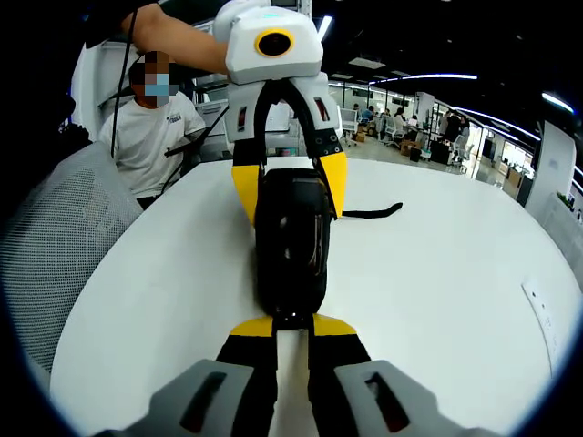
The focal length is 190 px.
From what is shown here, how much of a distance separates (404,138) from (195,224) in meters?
5.02

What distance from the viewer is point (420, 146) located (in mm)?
3534

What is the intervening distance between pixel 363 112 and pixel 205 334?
19.883ft

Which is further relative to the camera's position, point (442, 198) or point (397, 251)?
point (442, 198)

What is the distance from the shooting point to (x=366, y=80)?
14.558ft

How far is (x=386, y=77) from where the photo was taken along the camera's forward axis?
413.4 cm

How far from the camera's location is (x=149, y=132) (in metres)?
0.56

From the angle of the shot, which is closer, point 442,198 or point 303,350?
point 303,350

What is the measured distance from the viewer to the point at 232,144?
0.447ft

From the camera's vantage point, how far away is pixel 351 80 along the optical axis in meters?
4.54

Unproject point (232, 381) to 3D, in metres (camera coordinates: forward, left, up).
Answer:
(0.044, 0.020, -0.050)

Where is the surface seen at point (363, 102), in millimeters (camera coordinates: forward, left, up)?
(4734, -2113, 3717)

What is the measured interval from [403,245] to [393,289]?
6.9 centimetres

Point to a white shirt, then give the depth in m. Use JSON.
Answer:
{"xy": [149, 137], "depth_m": 0.577}

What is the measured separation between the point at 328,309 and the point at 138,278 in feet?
0.61

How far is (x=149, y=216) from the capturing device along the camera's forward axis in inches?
9.60

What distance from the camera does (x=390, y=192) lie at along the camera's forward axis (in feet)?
1.01

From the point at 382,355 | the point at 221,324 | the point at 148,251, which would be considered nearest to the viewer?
the point at 382,355
